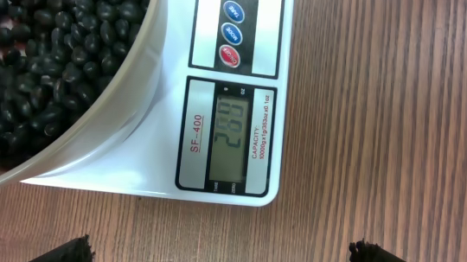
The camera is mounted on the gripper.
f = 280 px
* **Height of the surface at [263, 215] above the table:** 0 mm
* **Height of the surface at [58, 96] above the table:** 61 mm
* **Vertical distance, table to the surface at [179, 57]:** 23 mm
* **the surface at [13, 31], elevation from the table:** 49 mm
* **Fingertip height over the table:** 88 mm
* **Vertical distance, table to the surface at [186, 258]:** 0 mm
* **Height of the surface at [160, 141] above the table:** 23 mm
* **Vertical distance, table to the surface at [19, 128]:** 56 mm
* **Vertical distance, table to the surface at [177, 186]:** 21 mm
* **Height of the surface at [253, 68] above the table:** 16 mm
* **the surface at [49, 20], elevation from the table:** 52 mm
